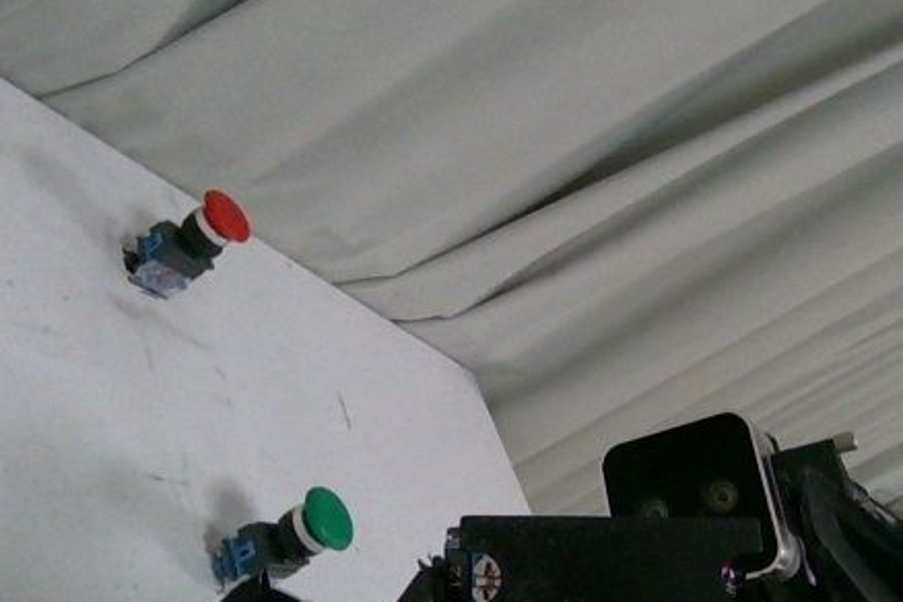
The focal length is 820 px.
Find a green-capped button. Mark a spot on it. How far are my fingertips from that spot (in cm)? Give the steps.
Where the fingertips would meet: pixel (584, 569), depth: about 10.2 cm
Green-capped button: pixel (326, 514), depth: about 45.6 cm
Forward = object depth - fingertip depth = 45.6 - 10.2 = 35.4 cm
Right of the fingertips: about -11.2 cm
Down from the fingertips: about 4.4 cm
Straight-line distance = sqrt(forward^2 + right^2 + down^2) = sqrt(35.4^2 + (-11.2)^2 + 4.4^2) = 37.4 cm
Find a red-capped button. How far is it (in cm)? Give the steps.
Position in the image: (225, 215)
Edges: (204, 195), (246, 238)
Span in pixels = sqrt((246 - 204)^2 + (238 - 195)^2) = 60 px
Actual span: about 3.6 cm
Depth = focal length * actual span / span in pixels = 820 * 3.6 / 60 = 49.2 cm
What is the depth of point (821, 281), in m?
1.038
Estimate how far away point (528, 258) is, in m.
0.837
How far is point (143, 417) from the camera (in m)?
0.465
